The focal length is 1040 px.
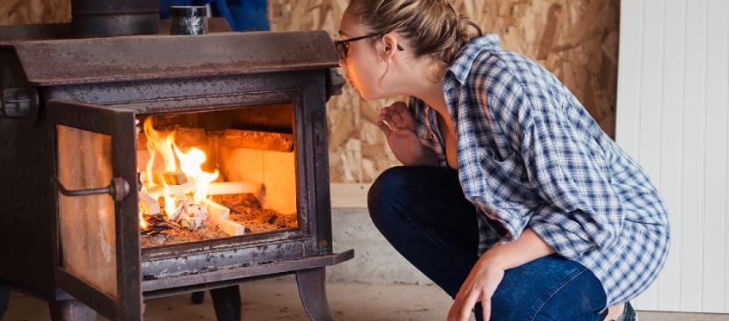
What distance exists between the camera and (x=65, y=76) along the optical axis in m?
2.22

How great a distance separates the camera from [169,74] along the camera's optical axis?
2323 mm

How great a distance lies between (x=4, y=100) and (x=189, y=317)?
1.14 metres

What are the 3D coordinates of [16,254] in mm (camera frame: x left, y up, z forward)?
(823, -223, 2502)

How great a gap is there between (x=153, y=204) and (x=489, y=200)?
862 millimetres

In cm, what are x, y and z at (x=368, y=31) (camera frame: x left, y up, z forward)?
(-1, 28, 228)

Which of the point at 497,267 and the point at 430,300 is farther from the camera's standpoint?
the point at 430,300

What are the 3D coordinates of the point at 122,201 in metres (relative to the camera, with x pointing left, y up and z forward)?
(0.45, -0.08, 1.97)

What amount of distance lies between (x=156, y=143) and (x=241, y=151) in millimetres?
231

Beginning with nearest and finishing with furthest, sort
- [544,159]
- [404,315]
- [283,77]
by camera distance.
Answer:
[544,159]
[283,77]
[404,315]

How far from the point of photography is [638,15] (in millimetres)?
3221

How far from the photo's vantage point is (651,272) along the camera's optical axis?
2.29 meters

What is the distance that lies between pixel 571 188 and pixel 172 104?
3.02 ft

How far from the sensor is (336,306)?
3273 mm

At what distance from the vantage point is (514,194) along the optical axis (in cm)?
223

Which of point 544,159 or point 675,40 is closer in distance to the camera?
point 544,159

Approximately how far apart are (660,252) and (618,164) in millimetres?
221

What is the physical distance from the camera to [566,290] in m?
2.18

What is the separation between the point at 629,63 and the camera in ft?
10.6

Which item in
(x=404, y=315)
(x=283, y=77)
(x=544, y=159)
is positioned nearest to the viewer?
(x=544, y=159)

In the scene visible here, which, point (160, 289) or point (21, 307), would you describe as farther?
point (21, 307)

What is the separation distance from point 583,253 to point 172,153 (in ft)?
3.66

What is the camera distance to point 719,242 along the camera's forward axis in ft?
10.3
